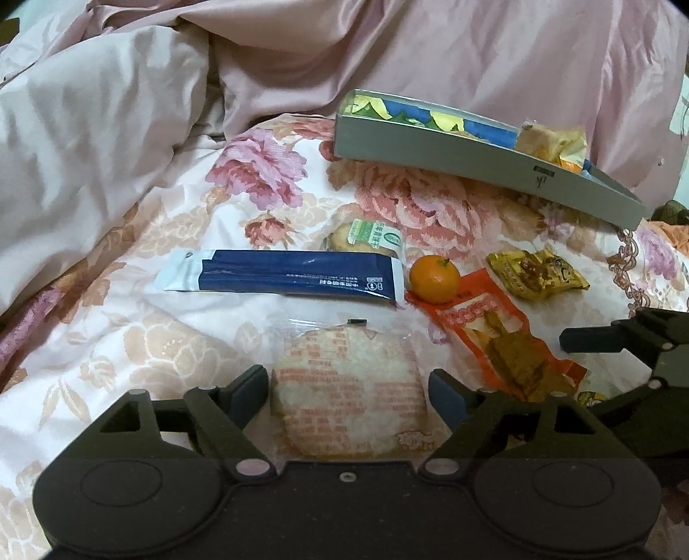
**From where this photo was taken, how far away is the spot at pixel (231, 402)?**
10.2 cm

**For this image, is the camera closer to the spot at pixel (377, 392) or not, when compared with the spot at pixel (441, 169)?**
yes

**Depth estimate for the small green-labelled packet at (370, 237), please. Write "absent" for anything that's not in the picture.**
23.6 cm

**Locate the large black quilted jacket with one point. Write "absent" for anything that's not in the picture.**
absent

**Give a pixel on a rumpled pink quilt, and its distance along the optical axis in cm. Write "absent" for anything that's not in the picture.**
(108, 129), 17.2 cm

